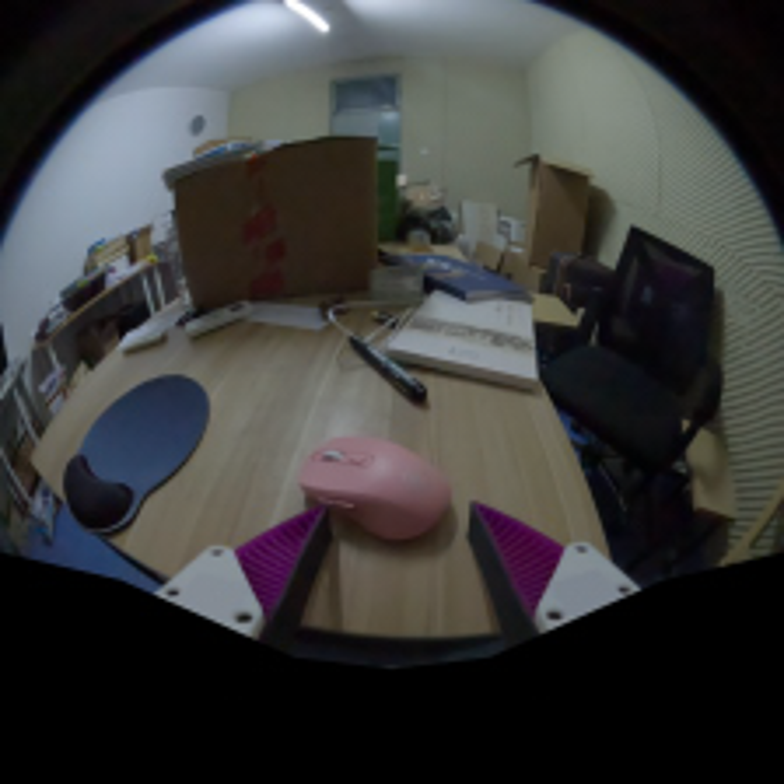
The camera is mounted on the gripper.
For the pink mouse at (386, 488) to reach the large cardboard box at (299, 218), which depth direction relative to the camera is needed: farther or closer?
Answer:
farther
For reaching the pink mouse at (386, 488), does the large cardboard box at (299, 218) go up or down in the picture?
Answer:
down
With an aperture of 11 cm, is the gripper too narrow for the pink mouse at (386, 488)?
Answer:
no
